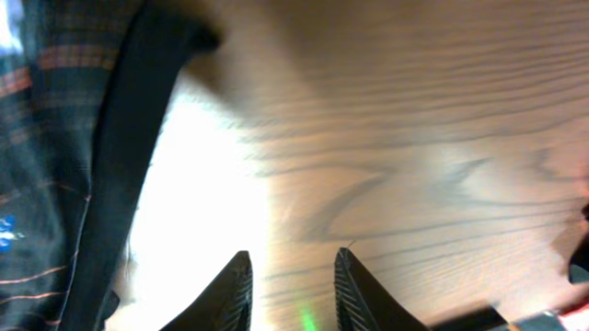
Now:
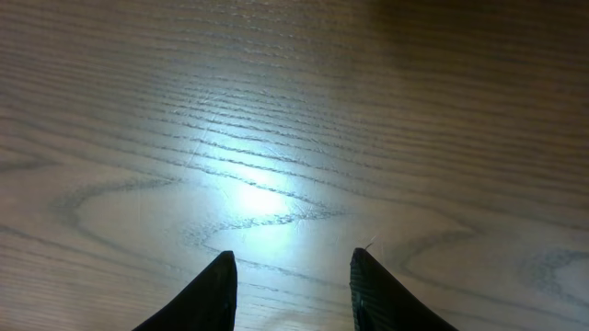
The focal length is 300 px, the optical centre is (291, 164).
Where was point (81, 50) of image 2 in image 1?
out of view
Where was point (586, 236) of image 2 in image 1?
[476, 145]
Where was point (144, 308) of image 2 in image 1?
out of view
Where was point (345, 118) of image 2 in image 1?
[200, 85]
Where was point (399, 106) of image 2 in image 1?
[265, 53]
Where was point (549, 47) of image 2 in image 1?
out of view
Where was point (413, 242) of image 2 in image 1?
[328, 205]
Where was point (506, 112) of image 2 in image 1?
[386, 34]
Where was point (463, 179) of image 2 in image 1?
[360, 123]
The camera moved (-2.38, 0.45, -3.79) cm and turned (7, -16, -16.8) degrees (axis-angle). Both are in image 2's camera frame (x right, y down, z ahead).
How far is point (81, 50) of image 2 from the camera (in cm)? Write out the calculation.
In image 1: out of view, so can't triangulate
Estimated depth: about 16.3 cm
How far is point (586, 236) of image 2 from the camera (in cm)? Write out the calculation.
In image 1: (476, 145)
Lens distortion: small
Corrected for the turn = (476, 145) rotated by (-7, 16, 16.8) degrees = (613, 265)
Disparity in y = 265 - 236 = 29 px
Pixels from centre = 265 - 164 = 101 px
Depth = (focal length * move down - pixels from centre * move ahead) / disparity = (300 * 0.45 - 101 * (-3.79)) / 29 = (135 - (-382.79)) / 29 = 517.79 / 29 = 17.9 cm
